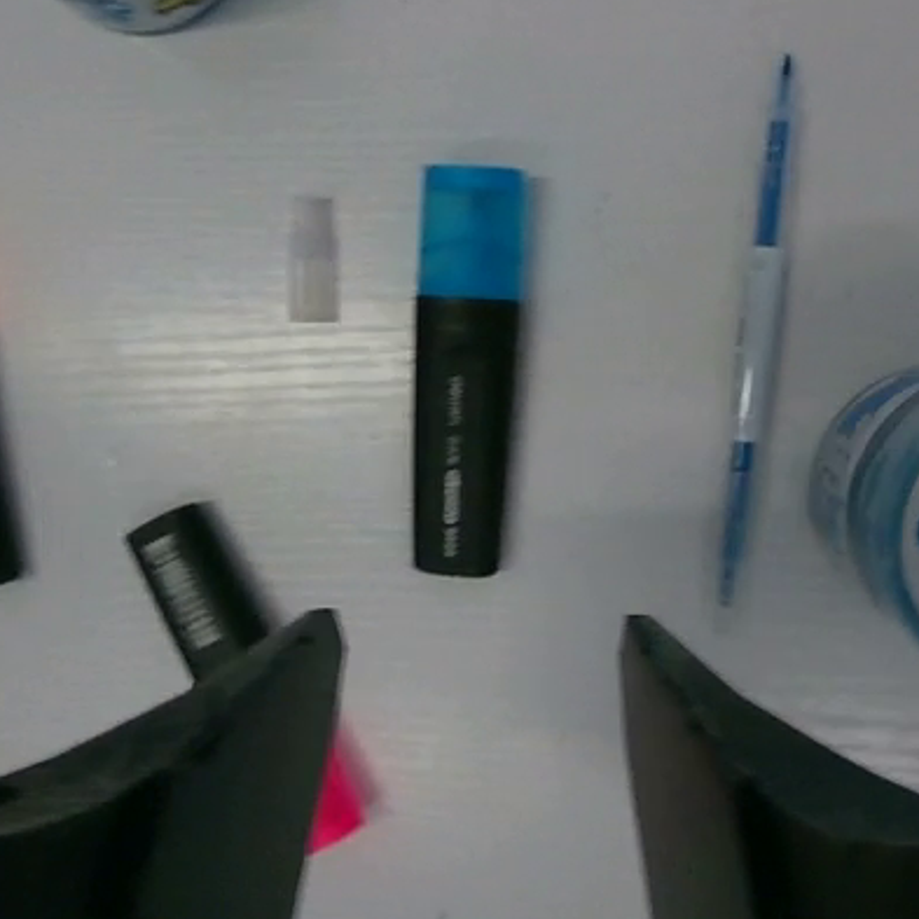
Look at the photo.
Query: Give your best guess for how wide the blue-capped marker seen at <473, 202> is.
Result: 2.5 centimeters.
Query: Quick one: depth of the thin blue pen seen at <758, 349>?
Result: 23.6 centimeters.
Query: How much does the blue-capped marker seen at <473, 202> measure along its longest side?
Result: 10.4 centimeters.
